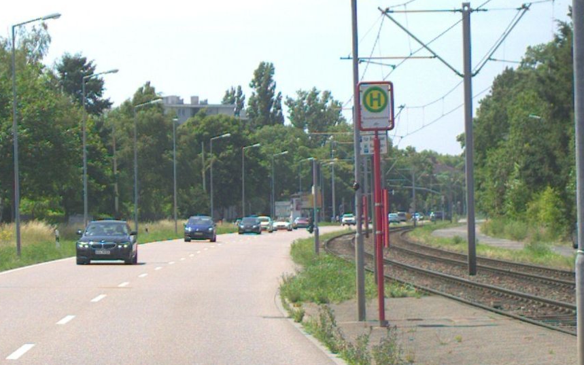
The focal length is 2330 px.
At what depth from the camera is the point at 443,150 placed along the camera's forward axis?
136 feet

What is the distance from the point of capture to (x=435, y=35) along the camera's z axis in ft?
208

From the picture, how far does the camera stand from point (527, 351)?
24585 millimetres

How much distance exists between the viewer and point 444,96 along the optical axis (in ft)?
136
